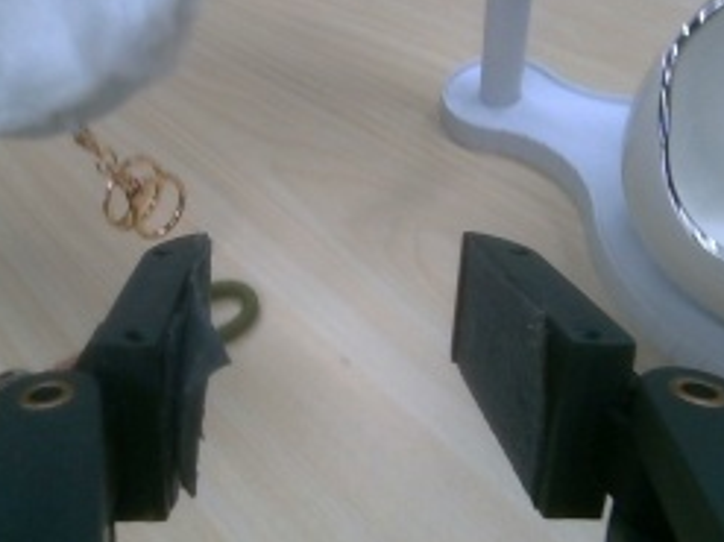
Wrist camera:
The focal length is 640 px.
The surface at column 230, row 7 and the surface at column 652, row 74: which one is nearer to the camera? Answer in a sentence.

It looks like the surface at column 652, row 74 is nearer.

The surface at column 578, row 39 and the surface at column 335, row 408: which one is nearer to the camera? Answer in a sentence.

It looks like the surface at column 335, row 408 is nearer.

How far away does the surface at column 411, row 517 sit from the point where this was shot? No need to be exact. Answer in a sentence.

That's 23 centimetres.

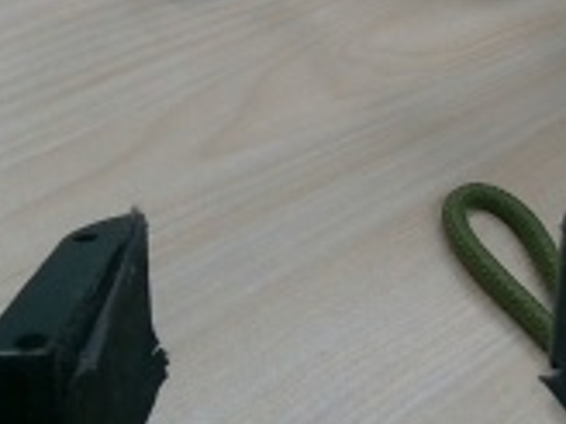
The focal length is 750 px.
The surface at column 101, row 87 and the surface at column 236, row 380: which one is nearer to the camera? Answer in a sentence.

It looks like the surface at column 236, row 380 is nearer.

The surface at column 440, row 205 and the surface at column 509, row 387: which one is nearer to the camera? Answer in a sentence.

It looks like the surface at column 509, row 387 is nearer.

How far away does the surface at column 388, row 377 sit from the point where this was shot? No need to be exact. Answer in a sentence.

That's 19 centimetres.

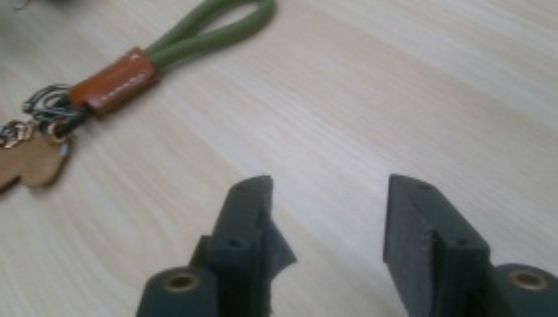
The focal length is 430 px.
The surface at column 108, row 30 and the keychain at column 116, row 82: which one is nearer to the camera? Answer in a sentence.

It looks like the keychain at column 116, row 82 is nearer.

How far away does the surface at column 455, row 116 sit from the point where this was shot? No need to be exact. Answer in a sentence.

That's 15 centimetres.

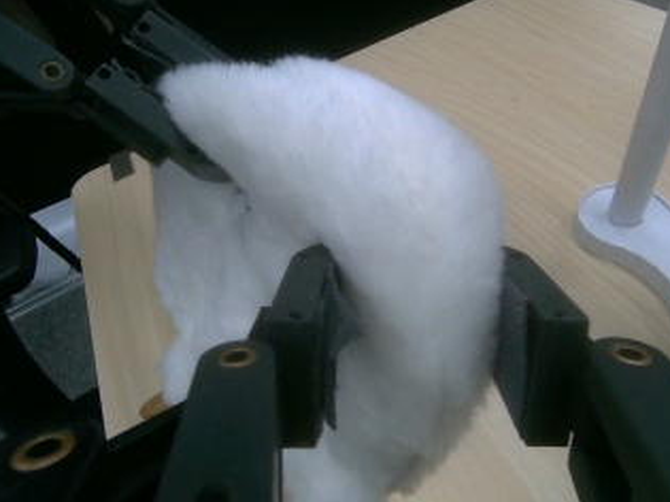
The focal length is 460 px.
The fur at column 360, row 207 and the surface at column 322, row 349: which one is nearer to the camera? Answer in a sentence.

It looks like the surface at column 322, row 349 is nearer.

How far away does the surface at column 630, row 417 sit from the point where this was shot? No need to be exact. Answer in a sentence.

That's 5 centimetres.

